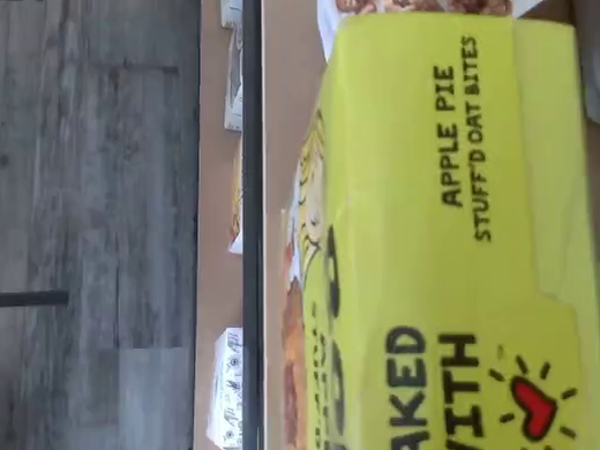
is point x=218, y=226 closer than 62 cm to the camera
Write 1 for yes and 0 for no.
0

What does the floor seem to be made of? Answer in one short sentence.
The floor seems to be made of wood or wood-look planks.

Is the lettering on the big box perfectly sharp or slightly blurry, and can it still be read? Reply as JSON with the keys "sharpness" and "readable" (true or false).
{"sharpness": "slightly blurry", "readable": true}

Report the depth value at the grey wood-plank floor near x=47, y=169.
100.0 cm

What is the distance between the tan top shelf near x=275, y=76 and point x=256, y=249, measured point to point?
7.5 cm

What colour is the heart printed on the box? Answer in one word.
Red

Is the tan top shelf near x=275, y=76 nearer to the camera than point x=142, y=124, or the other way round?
the tan top shelf near x=275, y=76

